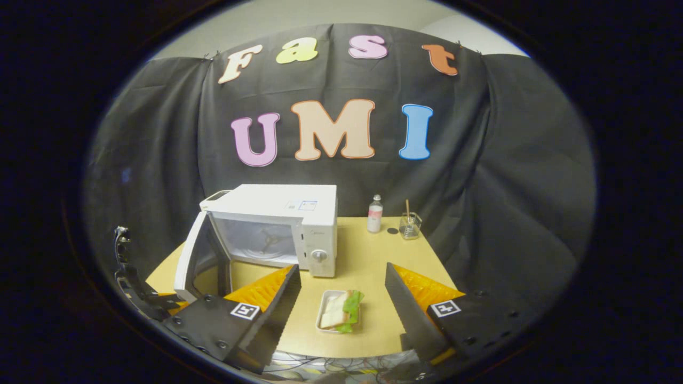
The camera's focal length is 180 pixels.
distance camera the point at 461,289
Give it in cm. 74.1 cm
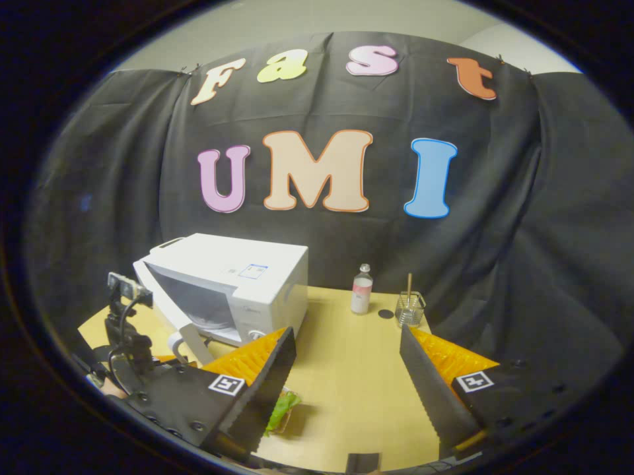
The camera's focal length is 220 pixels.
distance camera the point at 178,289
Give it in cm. 56.8 cm
